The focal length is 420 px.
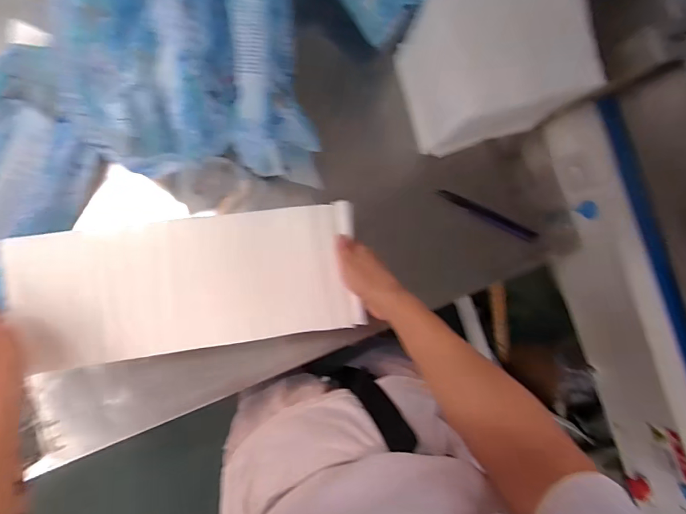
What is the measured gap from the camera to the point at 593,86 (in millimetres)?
503

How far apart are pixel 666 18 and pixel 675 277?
360 mm

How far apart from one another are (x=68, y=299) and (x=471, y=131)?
52.7 centimetres

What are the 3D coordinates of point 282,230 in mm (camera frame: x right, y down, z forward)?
(-73, -32, 516)

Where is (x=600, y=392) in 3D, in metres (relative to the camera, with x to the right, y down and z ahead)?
(0.477, 0.252, 0.771)

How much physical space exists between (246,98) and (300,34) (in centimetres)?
25.6

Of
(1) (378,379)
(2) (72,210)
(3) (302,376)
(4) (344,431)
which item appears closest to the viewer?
(4) (344,431)

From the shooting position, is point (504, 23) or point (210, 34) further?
point (210, 34)

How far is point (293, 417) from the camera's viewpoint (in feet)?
1.592

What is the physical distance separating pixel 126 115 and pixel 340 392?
1.370 feet

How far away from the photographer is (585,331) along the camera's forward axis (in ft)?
2.432

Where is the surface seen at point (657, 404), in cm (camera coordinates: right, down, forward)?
(49.1, 23.0, 64.8)

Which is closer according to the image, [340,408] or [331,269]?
[340,408]

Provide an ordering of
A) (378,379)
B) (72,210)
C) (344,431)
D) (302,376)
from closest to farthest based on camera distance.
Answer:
(344,431), (378,379), (72,210), (302,376)

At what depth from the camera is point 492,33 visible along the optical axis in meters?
0.478

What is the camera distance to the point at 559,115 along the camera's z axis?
0.583 m

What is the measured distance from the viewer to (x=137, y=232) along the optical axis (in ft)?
1.620

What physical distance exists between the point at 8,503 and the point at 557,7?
2.312 feet

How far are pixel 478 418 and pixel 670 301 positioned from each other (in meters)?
0.414

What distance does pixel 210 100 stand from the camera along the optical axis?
0.530m

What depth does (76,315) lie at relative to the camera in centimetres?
47.5

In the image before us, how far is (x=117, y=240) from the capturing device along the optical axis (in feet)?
1.609
